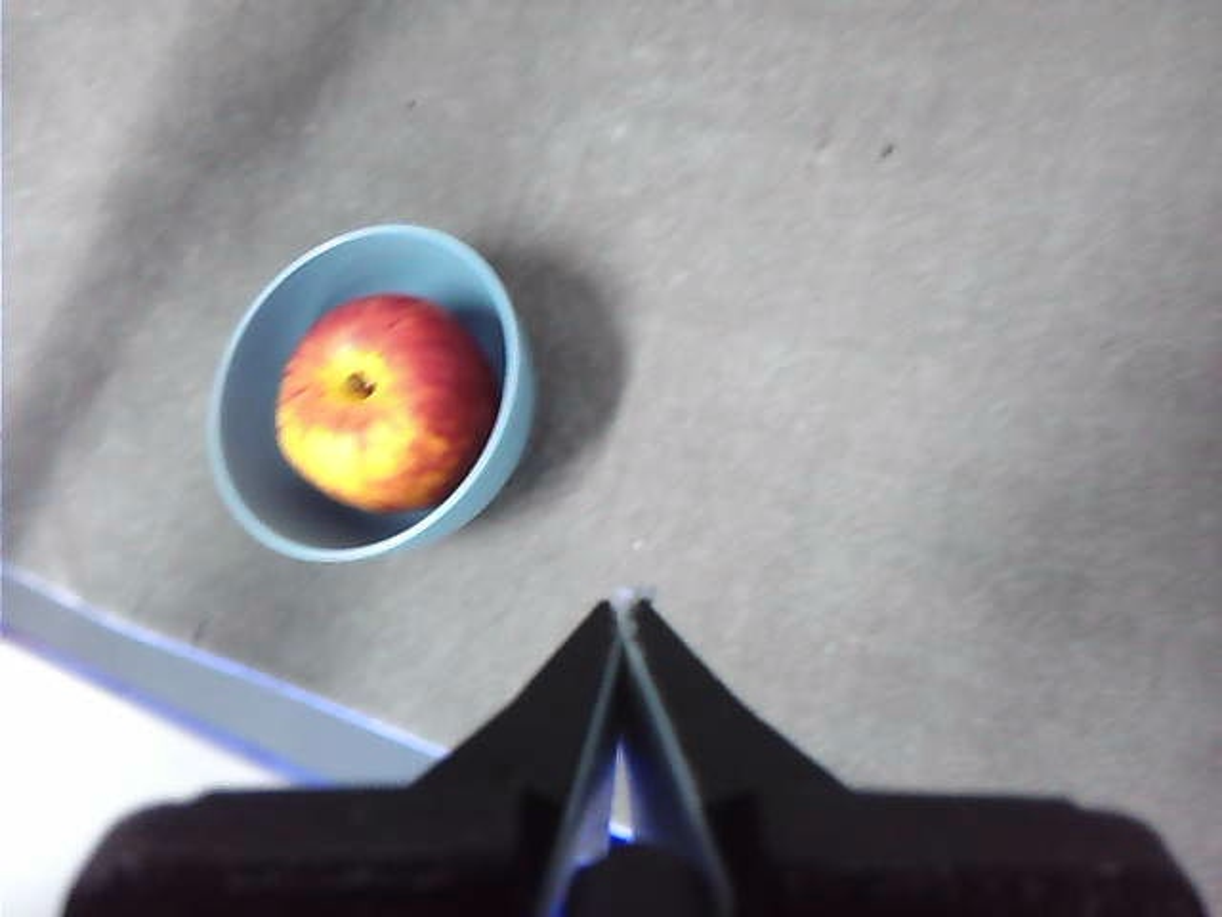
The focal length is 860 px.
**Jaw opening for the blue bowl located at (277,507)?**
12.0cm.

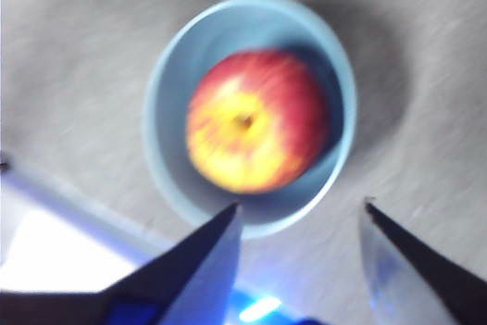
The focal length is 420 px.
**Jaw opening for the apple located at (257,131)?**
7.1cm.

